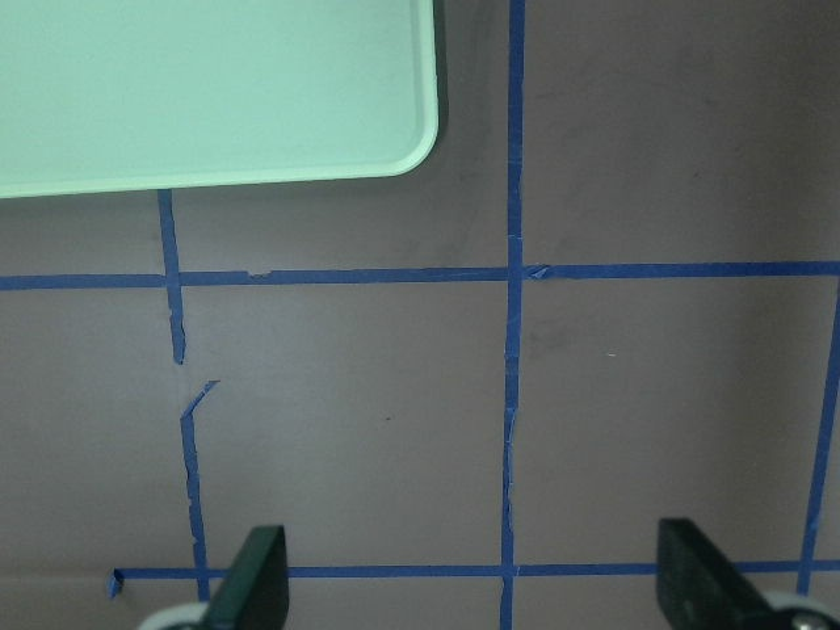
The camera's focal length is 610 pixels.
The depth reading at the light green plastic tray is 401 millimeters.
